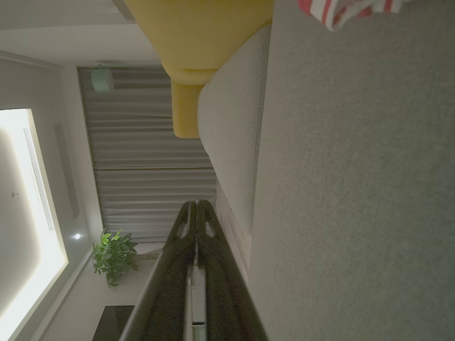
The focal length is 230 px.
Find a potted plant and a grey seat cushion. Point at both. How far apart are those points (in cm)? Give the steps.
Potted plant: pixel (115, 252), depth ≈ 345.2 cm
Grey seat cushion: pixel (245, 81), depth ≈ 57.9 cm
Difference in the image plane ≈ 176.6 cm
Depth difference = 345.2 - 57.9 = 287.3 cm
Total distance = √(difference in the image plane² + depth difference²) = √(176.6² + 287.3²) = 337.2 cm
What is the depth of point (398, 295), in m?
0.134
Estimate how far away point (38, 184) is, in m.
3.074
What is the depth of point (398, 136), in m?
0.132
